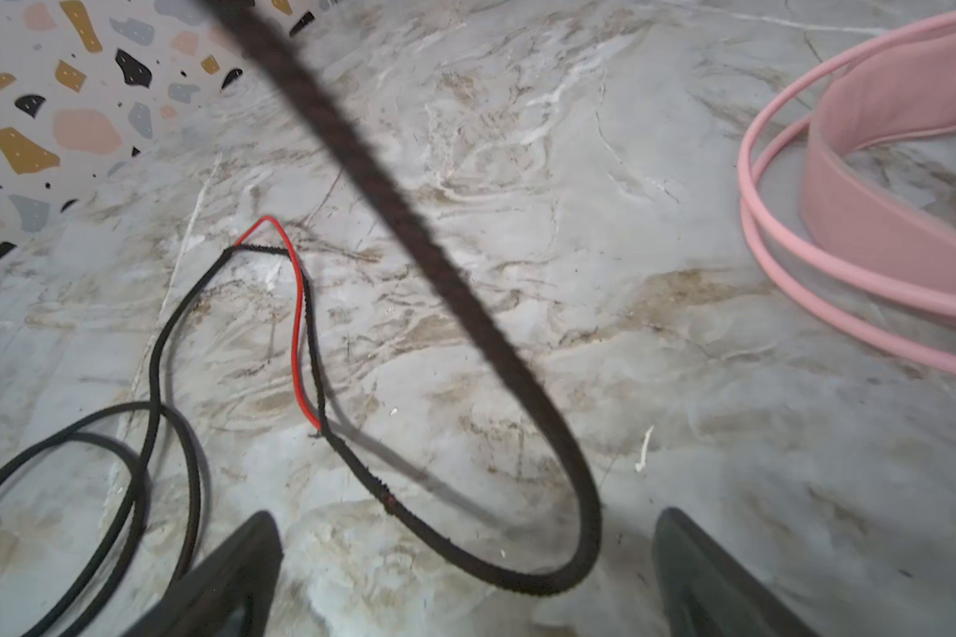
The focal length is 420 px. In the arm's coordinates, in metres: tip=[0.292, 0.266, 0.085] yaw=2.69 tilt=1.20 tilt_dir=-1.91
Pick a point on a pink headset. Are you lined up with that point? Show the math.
Pink headset: pixel (923, 271)
Where the gripper would land if lowered vertically: (519, 583)
Offset right in the picture ≈ 0.143 m
Offset up in the picture ≈ 0.066 m
Picture right, in the arm's axes = (cos(yaw), sin(yaw)) = (cos(2.69), sin(2.69)) = (-0.900, 0.436)
Picture up, in the arm's axes = (-sin(yaw), cos(yaw)) = (-0.436, -0.900)
Move = offset right × picture right + offset up × picture up = 0.143 × (-0.900, 0.436) + 0.066 × (-0.436, -0.900) = (-0.157, 0.003) m
Target = tip + move = (0.292, 0.266) + (-0.157, 0.003) = (0.135, 0.269) m
Distance to move = √((-0.157)² + 0.003²) = 0.157 m
Lined up (within 0.02 m)? 0.157 ≥ 0.02, so no
